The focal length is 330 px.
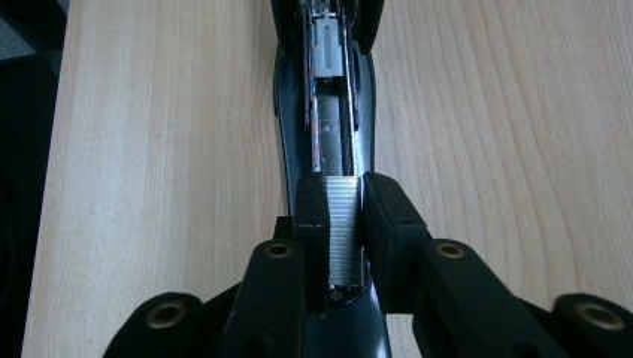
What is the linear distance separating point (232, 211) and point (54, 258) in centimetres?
8.8

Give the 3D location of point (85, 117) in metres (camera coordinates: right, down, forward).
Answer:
(-0.126, -0.034, 0.176)

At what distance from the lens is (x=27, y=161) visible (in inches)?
9.27

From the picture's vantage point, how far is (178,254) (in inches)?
6.22

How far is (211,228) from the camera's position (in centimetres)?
16.1

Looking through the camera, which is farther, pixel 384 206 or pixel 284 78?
pixel 284 78

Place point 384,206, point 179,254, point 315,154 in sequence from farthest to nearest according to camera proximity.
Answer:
point 179,254
point 315,154
point 384,206

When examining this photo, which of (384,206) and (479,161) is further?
(479,161)

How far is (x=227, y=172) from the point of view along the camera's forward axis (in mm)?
169

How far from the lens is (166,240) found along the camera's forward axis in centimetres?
16.0

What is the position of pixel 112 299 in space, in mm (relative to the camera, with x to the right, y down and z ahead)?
(-96, 57, 152)

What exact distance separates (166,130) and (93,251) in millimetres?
70

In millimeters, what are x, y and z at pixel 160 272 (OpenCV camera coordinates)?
(-75, 45, 156)

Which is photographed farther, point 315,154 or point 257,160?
point 257,160

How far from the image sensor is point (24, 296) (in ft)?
0.632

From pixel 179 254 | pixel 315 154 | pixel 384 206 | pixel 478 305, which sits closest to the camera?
pixel 478 305

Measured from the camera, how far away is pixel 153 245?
159 mm

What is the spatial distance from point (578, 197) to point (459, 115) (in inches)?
2.89

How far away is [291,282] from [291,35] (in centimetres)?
12.5

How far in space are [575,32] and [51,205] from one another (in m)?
0.308

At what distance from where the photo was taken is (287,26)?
0.481 ft

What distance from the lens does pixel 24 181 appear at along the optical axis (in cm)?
23.0

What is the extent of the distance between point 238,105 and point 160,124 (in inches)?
1.70
